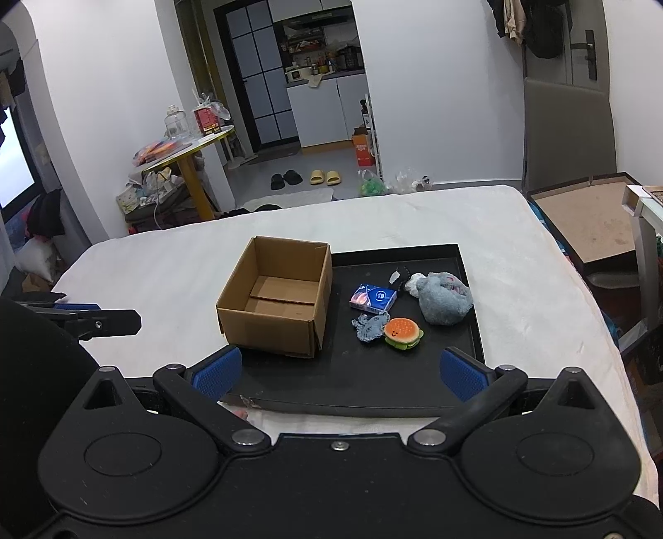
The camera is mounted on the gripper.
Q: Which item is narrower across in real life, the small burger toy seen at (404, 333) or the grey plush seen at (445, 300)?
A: small burger toy
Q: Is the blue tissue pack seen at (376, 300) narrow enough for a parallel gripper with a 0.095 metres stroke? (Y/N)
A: Y.
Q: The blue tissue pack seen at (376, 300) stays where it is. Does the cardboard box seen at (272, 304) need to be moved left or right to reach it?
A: right
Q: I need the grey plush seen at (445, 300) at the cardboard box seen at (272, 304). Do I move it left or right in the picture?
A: left
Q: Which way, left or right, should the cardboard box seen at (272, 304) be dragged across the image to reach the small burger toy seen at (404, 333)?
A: right
